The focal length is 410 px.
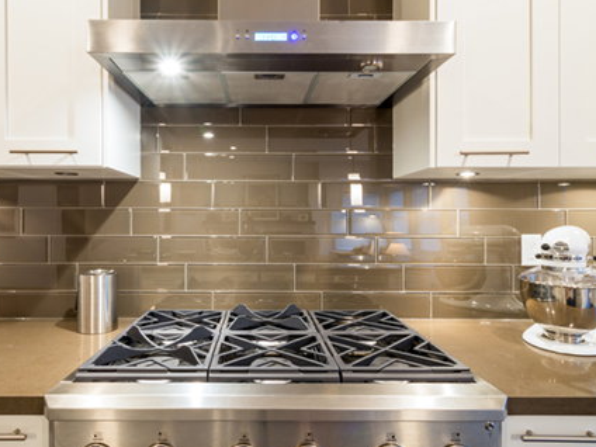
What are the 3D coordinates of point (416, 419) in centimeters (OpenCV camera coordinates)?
(25, 42, 90)

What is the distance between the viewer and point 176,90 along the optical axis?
1375mm

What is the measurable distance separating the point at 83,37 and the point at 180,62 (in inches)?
12.5

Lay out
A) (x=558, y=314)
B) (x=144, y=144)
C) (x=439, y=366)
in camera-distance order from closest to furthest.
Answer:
(x=439, y=366), (x=558, y=314), (x=144, y=144)

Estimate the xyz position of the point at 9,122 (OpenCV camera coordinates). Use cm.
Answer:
(-86, -30, 117)

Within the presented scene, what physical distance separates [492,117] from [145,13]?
128 centimetres

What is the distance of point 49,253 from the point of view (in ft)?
4.94

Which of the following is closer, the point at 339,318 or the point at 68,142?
the point at 68,142

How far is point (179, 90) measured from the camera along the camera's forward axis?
4.51 ft

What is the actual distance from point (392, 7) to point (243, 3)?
0.61 m

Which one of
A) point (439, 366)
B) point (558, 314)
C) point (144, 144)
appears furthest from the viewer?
point (144, 144)

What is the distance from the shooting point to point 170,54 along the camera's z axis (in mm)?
1085

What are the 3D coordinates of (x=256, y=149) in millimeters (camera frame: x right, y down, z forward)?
(-162, -281, 1570)

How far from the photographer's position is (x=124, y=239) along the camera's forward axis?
5.02 ft

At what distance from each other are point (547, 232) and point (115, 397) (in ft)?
4.88

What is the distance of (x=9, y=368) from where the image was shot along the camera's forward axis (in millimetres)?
1004

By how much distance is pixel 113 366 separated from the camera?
990 mm

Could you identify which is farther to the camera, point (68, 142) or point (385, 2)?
point (385, 2)

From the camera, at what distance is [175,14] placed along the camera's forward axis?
1551 millimetres

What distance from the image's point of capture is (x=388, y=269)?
1.61 m

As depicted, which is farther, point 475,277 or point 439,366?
point 475,277

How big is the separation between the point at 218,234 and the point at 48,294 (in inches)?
27.2

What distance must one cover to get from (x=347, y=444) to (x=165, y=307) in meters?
0.92
